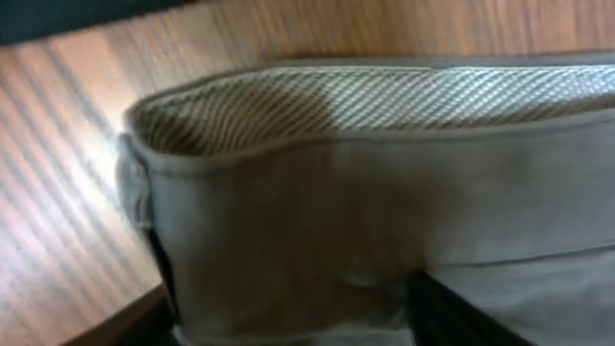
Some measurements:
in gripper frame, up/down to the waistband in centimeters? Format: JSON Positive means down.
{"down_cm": -5.3}
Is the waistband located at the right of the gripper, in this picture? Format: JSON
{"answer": true}
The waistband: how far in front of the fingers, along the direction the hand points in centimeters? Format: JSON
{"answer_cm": 0.8}
